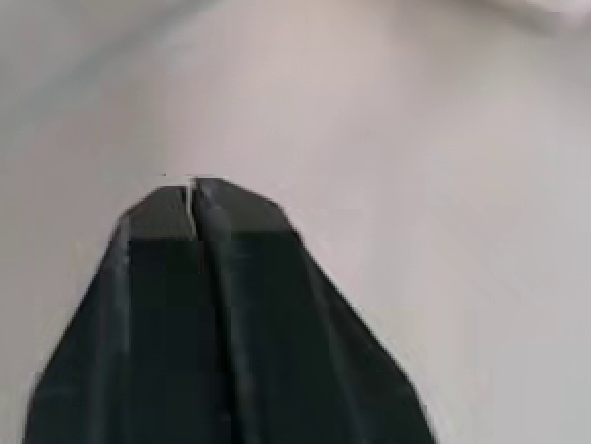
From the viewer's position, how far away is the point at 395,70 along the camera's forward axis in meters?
0.240

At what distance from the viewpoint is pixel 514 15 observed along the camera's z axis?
0.835 ft

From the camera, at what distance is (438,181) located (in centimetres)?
22.4

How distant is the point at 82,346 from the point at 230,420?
1.4cm

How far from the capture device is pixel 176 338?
0.215ft

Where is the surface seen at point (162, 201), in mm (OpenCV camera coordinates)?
(-14, -2, 85)

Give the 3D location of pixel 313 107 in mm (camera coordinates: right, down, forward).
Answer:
(5, -32, 230)

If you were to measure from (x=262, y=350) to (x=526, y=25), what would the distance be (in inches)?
8.40

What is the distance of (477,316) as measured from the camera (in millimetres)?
203

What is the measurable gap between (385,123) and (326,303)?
16.3 centimetres

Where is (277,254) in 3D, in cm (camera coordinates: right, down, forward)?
(-0.2, 0.3, 7.5)

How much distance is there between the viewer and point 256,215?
8.1cm

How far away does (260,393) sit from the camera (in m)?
0.062

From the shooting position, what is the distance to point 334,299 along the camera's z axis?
74 mm

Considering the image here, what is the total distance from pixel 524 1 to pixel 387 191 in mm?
62

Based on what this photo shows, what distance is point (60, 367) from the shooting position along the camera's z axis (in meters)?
0.066
